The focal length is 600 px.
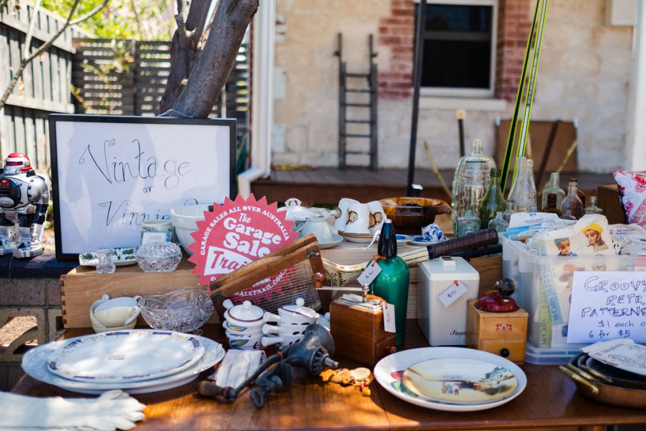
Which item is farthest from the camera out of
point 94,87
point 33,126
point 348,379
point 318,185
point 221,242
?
point 94,87

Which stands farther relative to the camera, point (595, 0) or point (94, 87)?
point (94, 87)

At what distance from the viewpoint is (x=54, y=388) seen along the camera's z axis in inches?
48.2

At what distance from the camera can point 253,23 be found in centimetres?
512

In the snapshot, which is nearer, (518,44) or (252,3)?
(252,3)

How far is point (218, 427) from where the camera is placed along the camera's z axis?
1079 millimetres

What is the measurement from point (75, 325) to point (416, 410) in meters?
0.92

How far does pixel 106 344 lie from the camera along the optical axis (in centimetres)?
135

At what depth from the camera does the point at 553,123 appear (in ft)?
19.0

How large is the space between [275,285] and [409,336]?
370 millimetres

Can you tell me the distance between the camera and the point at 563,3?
584 centimetres

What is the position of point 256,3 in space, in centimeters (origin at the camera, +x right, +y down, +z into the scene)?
(-23, -72, 204)

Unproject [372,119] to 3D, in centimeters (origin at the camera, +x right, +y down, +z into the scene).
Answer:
(48, -94, 587)

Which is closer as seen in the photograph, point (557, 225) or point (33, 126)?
point (557, 225)

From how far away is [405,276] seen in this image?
148 cm

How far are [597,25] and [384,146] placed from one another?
2.41 m

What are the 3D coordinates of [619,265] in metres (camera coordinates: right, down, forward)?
(0.70, 0.12, 1.41)

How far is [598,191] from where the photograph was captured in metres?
2.94

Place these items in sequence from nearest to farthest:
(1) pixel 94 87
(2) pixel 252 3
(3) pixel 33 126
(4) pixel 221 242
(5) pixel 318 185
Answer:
(4) pixel 221 242 → (2) pixel 252 3 → (5) pixel 318 185 → (3) pixel 33 126 → (1) pixel 94 87

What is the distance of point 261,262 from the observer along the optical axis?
1496mm

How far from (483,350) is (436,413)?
0.27 m

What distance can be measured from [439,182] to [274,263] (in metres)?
3.70

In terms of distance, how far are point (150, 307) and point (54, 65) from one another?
18.9ft
